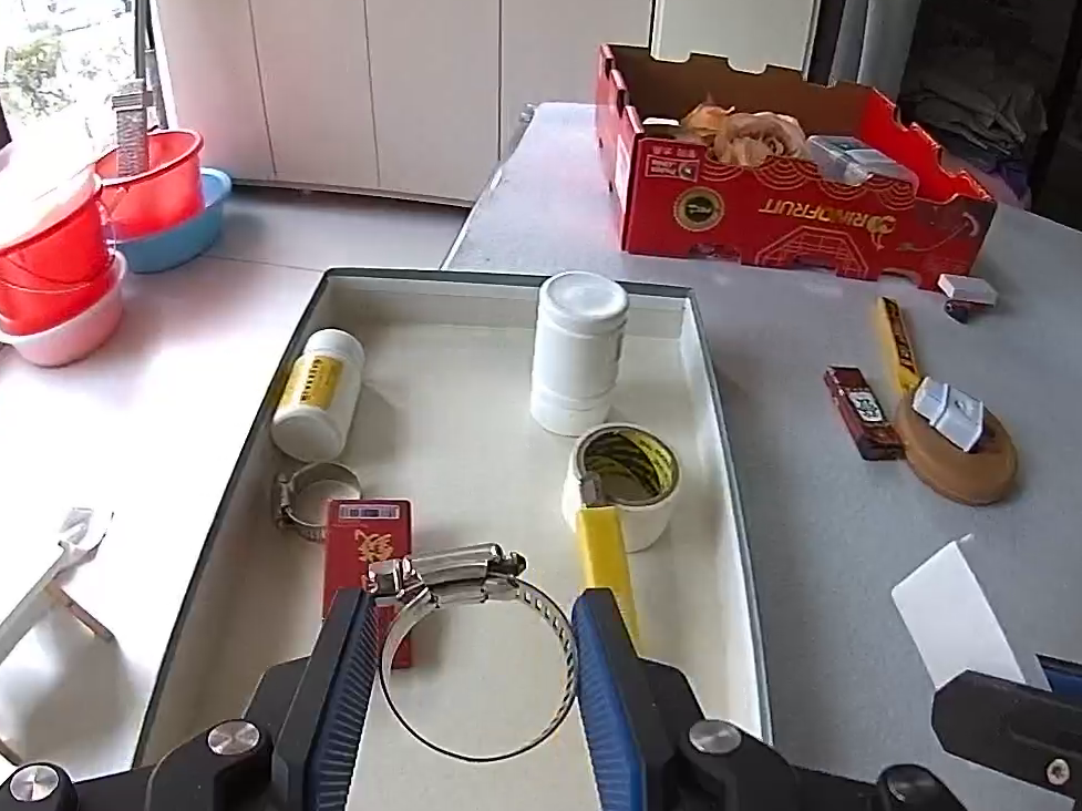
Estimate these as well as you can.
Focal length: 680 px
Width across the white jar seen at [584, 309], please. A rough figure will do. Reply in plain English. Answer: For the white jar seen at [584, 309], the width is 4 cm.
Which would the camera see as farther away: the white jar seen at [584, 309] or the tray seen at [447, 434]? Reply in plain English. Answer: Ranking the white jar seen at [584, 309] and the tray seen at [447, 434] by depth, the farther comes out as the tray.
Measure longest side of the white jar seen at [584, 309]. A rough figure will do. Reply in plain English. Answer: Lengthwise, the white jar seen at [584, 309] comes in at around 8 cm.
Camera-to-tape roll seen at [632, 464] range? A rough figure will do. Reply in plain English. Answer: Along the camera's viewing axis, the tape roll seen at [632, 464] is 30 cm out.
